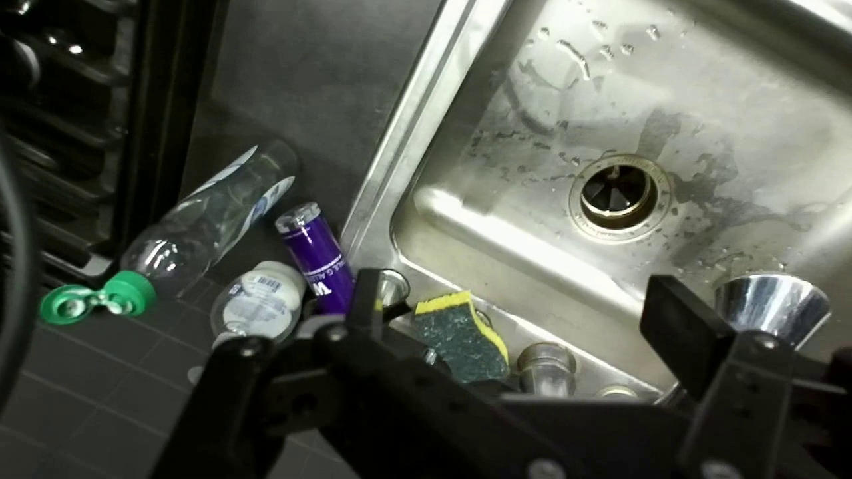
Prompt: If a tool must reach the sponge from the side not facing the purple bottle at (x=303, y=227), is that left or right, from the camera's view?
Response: Right

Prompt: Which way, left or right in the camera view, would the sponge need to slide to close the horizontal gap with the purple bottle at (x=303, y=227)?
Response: Left

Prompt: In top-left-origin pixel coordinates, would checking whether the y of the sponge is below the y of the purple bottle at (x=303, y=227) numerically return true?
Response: No

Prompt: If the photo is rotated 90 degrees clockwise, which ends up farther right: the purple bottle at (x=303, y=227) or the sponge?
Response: The purple bottle

